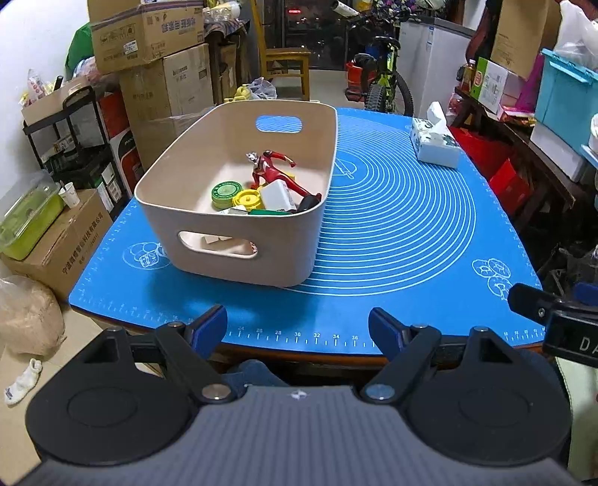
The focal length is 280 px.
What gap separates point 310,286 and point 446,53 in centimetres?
160.1

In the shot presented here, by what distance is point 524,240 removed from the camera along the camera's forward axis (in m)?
0.768

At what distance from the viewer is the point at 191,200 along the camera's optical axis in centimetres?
38.4

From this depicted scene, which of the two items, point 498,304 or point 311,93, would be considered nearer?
point 498,304

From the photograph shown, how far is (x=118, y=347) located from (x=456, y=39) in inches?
70.30

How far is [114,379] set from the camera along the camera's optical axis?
0.054 metres

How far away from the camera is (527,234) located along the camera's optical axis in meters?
0.757

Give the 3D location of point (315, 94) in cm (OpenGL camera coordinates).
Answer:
(12.8, 133.0, -221.4)

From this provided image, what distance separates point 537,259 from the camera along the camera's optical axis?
732mm

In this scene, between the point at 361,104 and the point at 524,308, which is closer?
the point at 524,308

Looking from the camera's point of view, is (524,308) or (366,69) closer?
(524,308)

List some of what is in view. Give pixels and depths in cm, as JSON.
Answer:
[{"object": "yellow round lid", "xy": [249, 198], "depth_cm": 38.6}, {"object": "white block", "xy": [277, 196], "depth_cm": 36.4}, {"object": "blue baking mat", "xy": [392, 232], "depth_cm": 38.5}, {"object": "green round lid", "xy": [224, 193], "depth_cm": 40.3}]

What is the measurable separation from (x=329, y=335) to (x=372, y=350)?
0.048 meters

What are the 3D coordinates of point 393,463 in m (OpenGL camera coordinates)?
(0.017, -0.039, -0.036)

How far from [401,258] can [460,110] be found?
4.224 ft

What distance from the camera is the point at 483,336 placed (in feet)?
0.259

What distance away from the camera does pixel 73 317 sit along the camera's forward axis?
73.0 centimetres

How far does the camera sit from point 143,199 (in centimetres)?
26.5
